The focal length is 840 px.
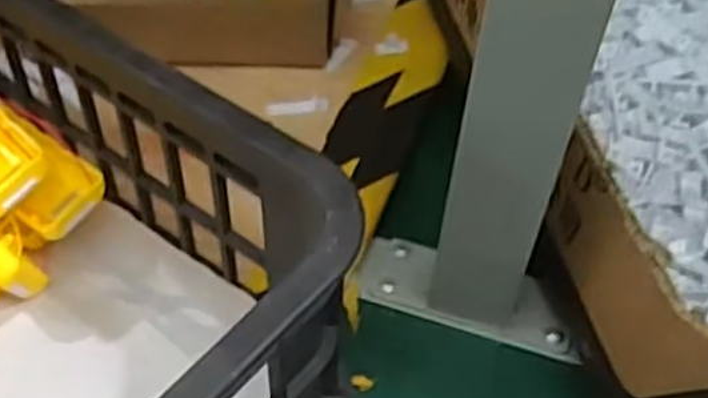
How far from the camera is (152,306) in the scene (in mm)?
397

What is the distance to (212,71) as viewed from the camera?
0.532m

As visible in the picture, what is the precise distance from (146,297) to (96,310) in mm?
26

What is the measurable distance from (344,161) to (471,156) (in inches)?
5.59

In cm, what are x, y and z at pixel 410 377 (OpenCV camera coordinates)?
(2.6, 8.7, 40.9)

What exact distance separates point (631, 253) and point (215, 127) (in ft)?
0.563

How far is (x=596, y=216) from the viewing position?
0.380 m

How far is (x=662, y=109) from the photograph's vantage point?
1.493ft

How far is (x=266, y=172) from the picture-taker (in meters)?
0.312

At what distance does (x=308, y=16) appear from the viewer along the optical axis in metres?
0.532

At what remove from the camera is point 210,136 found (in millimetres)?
322

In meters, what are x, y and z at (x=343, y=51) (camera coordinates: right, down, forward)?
(-0.010, -0.092, 0.550)

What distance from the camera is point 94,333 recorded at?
394mm

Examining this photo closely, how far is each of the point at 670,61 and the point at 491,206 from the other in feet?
0.553

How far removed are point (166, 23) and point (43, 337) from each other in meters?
0.217

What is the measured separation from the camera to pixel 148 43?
1.704ft

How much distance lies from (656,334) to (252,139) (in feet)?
0.569

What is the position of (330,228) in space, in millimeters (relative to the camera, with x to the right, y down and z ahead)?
(-9, 10, 277)
